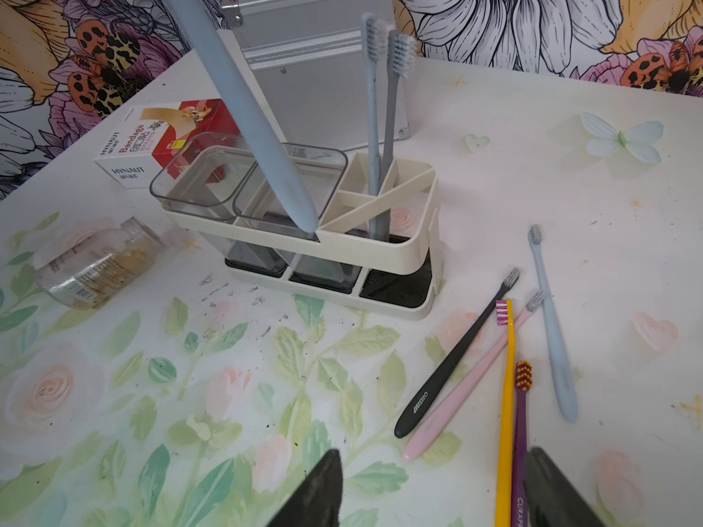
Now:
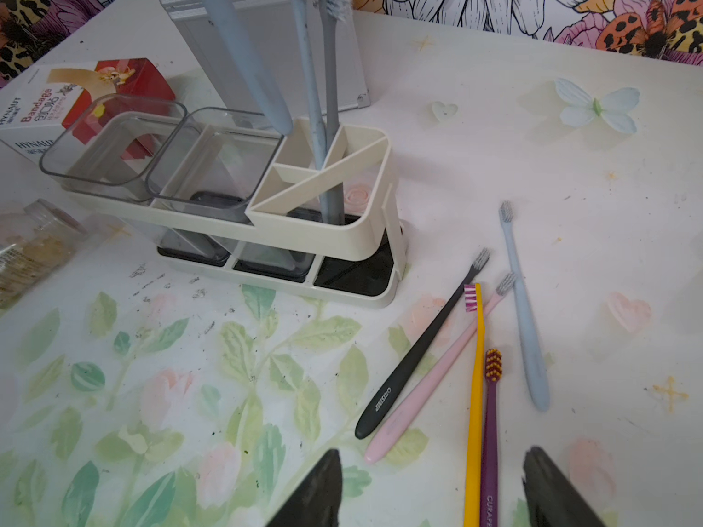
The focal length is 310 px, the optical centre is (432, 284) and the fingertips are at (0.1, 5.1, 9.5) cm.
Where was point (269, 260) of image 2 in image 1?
[321, 273]
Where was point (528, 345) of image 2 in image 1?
[556, 358]
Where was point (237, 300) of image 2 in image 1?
[290, 308]
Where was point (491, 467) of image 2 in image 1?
[521, 472]
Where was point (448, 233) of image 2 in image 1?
[479, 252]
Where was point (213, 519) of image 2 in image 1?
[266, 503]
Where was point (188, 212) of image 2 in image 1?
[262, 229]
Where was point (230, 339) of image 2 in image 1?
[284, 342]
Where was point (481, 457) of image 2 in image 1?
[511, 462]
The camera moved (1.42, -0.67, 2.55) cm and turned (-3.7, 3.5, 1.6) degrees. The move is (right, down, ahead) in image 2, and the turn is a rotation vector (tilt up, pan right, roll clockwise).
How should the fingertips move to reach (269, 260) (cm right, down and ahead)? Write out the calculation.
In image 1: (321, 273)
Lens distortion: small
Corrected for the turn = (321, 273) rotated by (3.7, -3.5, -1.6) degrees = (298, 256)
Shift in x = 298 - 269 = 29 px
Pixels from centre = 298 - 432 = -134 px
Depth = (focal length * move right - pixels from centre * move ahead) / shift = (310 * 1.42 - (-134) * 2.55) / 29 = (440.2 - (-341.7)) / 29 = 781.9 / 29 = 27.0 cm
Right of the camera ≈ -14.2 cm
Down from the camera ≈ -1.9 cm
From the fingertips = (right, down, depth) - fingertips = (-14.2, -1.9, 27.0) - (0.1, 5.1, 9.5) = (-14.3, -7.0, 17.5) cm
Would the fingertips close on that exact spot? no
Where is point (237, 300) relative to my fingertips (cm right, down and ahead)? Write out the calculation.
In image 1: (290, 308)
Lens distortion: small
Corrected for the turn = (290, 308) rotated by (3.7, -3.5, -1.6) degrees = (267, 293)
Shift in x = 267 - 237 = 30 px
Pixels from centre = 267 - 432 = -165 px
Depth = (focal length * move right - pixels from centre * move ahead) / shift = (310 * 1.42 - (-165) * 2.55) / 30 = (440.2 - (-420.75)) / 30 = 860.95 / 30 = 28.7 cm
Right of the camera = (x - centre x) * depth / focal length = (237 - 432) * 28.7 / 310 = -18.1 cm
Down from the camera = (y - centre y) * depth / focal length = (300 - 284) * 28.7 / 310 = 1.5 cm
From the fingertips = (right, down, depth) - fingertips = (-18.1, 1.5, 28.7) - (0.1, 5.1, 9.5) = (-18.2, -3.6, 19.2) cm
Would the fingertips close on that exact spot? no
